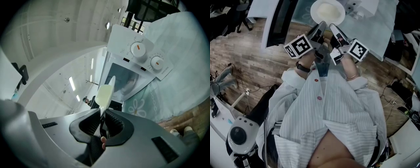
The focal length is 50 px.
Input: How far is the daisy cloth @ [141, 108] from me, looking through this camera, in cm? A rough figure will do. Tell me briefly.
Output: I'd estimate 21 cm.
Input: Let me know how far beyond pixel [143, 103] pixel [69, 110] sits along the viewing direction. Answer in cm. A rough figure will do. Tell me briefly.
Output: About 369 cm.
Input: Give me the range from the camera to pixel [100, 81]. Answer in cm. A rough figure will do. Tell me briefly.
Output: Estimated at 29 cm.
Input: Which is farther out, pixel [68, 110] or pixel [139, 83]? Tell me briefly.
Output: Probably pixel [68, 110].
Input: How far is the daisy cloth @ [141, 108] located from pixel [75, 99], in cm? A rough figure will do. Tell me briefly.
Output: That's roughly 551 cm.
Input: Pixel [75, 99] and pixel [133, 89]: which one is nearer to the camera? Tell me briefly.
Output: The closer one is pixel [133, 89].
